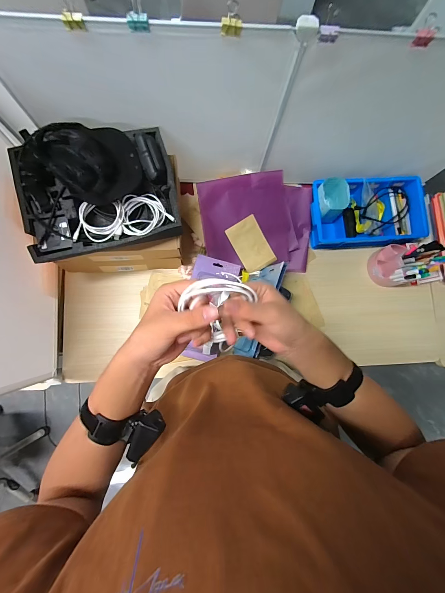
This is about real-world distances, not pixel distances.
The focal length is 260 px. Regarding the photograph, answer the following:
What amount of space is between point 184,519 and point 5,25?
0.780 meters

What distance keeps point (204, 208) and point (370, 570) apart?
0.751 meters

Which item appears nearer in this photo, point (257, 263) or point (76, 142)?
point (76, 142)

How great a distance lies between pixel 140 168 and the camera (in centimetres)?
60.7

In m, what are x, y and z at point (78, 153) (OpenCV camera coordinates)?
(-0.305, -0.304, 0.556)

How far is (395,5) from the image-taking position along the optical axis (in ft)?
5.325

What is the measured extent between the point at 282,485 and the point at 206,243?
653 mm

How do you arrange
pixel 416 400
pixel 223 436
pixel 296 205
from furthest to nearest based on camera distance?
pixel 416 400 > pixel 296 205 > pixel 223 436

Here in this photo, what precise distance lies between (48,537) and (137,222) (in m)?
0.543

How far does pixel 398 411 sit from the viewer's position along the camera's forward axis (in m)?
0.360

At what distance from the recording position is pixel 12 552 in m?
0.236

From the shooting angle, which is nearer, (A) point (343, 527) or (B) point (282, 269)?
(A) point (343, 527)

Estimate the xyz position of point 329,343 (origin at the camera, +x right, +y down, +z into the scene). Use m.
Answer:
(0.143, 0.063, 0.345)

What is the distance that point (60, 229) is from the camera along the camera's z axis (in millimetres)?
586

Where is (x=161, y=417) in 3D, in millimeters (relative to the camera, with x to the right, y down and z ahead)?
(-82, 162, 347)

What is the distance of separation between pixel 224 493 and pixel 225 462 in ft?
0.123

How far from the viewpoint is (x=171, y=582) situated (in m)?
0.179

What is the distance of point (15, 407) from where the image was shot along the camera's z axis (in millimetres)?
1326

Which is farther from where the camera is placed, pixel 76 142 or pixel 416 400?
pixel 416 400

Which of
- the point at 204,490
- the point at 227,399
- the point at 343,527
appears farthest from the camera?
the point at 227,399

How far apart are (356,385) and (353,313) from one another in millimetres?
609

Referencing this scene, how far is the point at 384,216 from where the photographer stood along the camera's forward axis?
0.826 m

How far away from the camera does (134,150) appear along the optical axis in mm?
596
